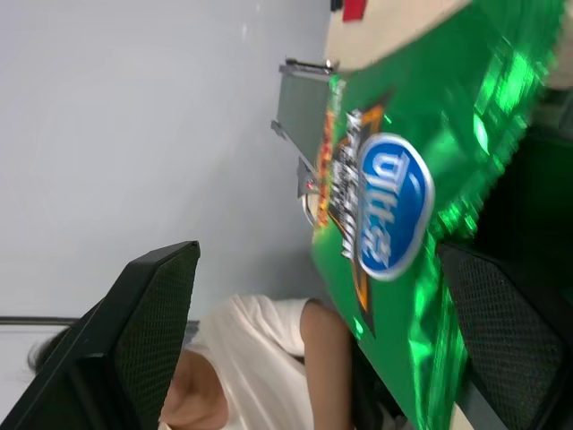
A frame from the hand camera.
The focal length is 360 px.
Of the spot at pixel (440,97) and the spot at pixel (511,270), the camera is closer to the spot at pixel (511,270).
The camera sees the spot at pixel (466,167) at a depth of 0.093 m.
The camera's distance to the spot at pixel (482,64) comes out to 0.087 m.
The camera's distance to the spot at pixel (329,57) comes out to 0.559 m.
